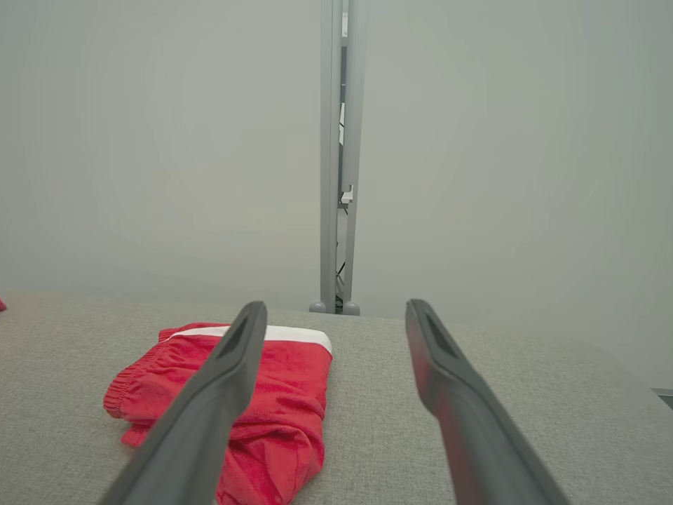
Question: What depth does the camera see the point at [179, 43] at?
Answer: 0.631 metres.

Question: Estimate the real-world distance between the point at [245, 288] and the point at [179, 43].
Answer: 0.471 metres.

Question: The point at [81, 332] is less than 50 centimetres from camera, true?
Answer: Yes.

